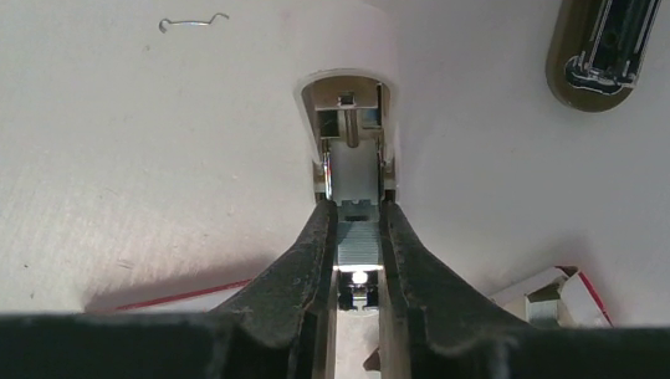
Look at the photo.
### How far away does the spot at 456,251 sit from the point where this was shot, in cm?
18.1

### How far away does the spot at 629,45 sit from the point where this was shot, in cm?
14.6

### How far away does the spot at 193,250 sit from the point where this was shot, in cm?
18.5

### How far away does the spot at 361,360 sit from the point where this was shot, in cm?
19.2

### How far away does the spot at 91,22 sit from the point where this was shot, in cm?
16.9

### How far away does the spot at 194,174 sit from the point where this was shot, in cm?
17.9

